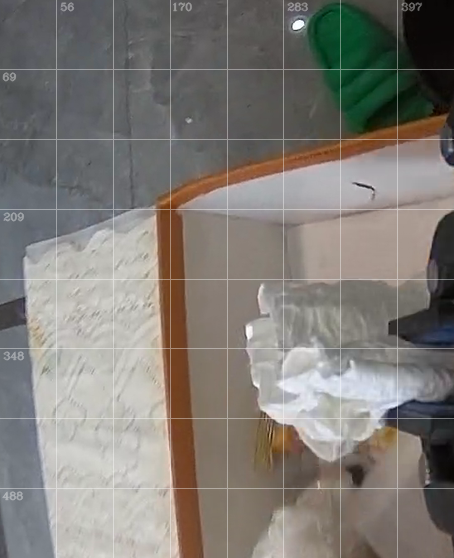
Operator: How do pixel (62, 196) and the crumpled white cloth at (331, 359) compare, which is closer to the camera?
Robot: the crumpled white cloth at (331, 359)
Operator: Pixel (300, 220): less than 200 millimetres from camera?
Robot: no
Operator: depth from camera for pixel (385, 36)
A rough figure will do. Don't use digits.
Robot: seven hundred eighty-three millimetres
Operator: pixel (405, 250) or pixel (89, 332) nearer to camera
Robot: pixel (405, 250)
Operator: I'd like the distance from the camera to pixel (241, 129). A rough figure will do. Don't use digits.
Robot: nine hundred sixty-one millimetres
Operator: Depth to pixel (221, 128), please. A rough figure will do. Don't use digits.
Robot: nine hundred eighty-seven millimetres
